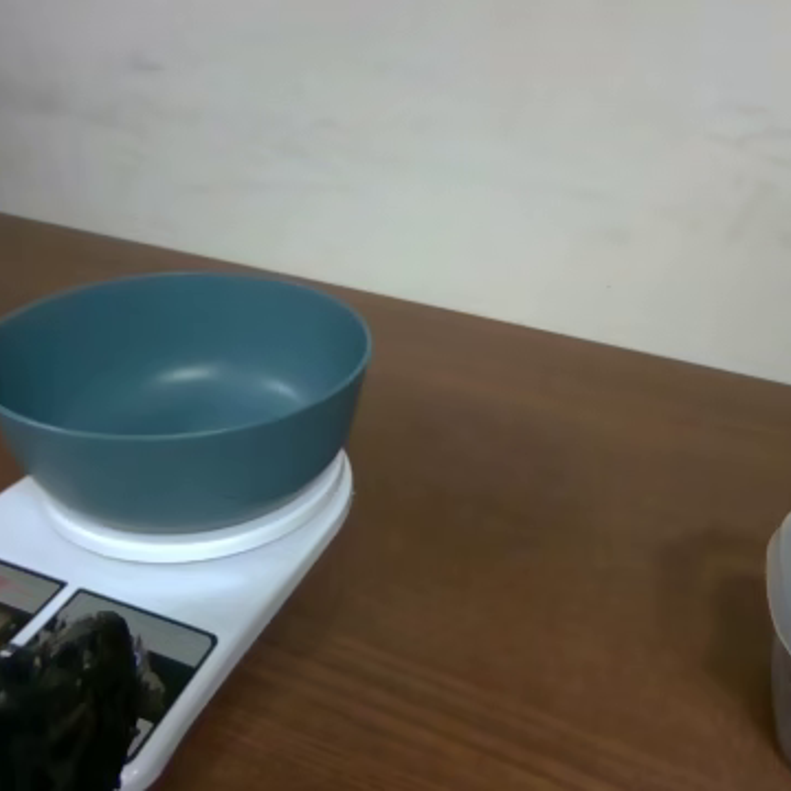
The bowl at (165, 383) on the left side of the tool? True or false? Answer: True.
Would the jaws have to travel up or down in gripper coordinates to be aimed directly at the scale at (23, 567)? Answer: Down.
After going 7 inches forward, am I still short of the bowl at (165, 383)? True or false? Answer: True.
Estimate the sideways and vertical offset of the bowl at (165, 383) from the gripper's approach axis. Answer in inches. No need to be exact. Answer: Left by 7 inches, down by 3 inches.
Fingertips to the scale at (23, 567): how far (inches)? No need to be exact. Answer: 11 inches.
